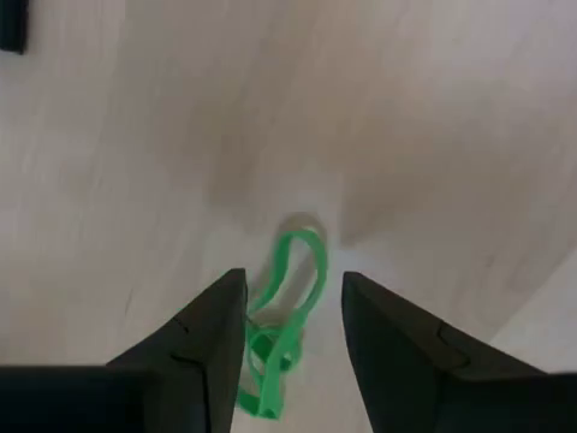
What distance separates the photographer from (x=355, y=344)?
0.096m

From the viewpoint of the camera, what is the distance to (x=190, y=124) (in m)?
0.111

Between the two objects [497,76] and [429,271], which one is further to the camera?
[429,271]

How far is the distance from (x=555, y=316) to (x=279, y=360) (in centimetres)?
9.0

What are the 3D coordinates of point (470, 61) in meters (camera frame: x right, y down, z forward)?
(0.045, -0.038, 0.099)

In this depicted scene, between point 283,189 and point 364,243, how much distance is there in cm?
3.0

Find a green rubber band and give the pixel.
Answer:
[281, 319]

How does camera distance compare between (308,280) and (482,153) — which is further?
(308,280)

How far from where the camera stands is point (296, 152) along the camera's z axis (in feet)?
0.367

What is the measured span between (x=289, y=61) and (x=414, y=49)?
31mm

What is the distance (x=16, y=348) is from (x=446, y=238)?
0.563 ft

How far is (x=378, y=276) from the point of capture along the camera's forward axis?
12.6 cm

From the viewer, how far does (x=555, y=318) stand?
0.127 meters

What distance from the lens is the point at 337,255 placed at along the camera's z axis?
4.90 inches

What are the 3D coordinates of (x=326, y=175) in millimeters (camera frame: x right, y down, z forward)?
(11, -12, 114)

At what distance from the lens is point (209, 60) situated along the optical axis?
0.339 feet

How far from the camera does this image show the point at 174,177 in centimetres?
11.8
